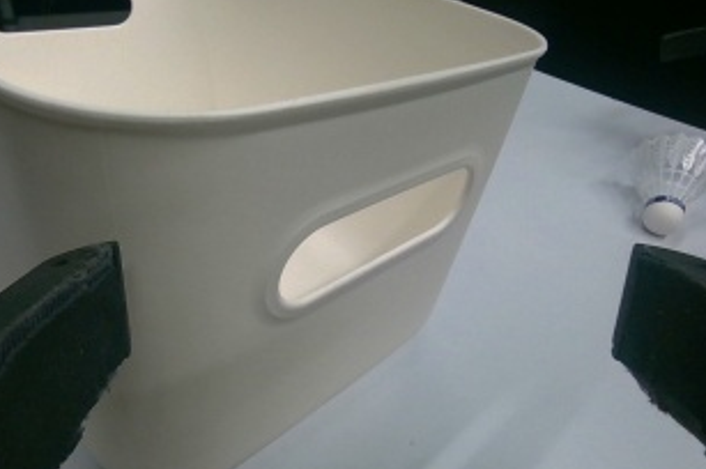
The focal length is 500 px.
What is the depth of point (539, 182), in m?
0.418
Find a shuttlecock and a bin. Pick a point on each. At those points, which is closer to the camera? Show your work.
Shuttlecock: pixel (679, 164), depth ~ 37.4 cm
Bin: pixel (226, 141), depth ~ 9.1 cm
Comparison: 9.1 < 37.4
Answer: bin
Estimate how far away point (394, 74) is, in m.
0.239
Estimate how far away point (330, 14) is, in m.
0.259
